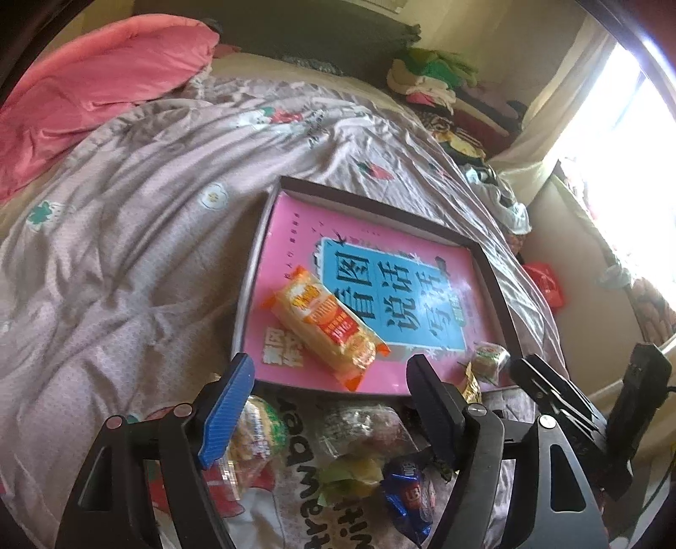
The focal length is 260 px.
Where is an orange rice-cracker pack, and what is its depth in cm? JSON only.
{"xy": [303, 305], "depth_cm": 19.2}
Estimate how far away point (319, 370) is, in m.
0.191
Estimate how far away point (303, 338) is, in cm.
19.2
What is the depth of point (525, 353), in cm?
31.2
